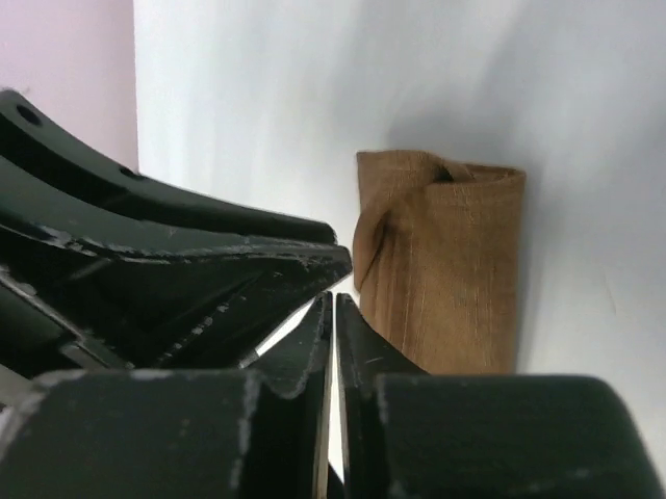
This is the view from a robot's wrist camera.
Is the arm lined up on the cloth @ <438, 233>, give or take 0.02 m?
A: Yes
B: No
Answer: B
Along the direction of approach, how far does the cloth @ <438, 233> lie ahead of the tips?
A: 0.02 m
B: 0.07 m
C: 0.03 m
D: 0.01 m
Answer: C
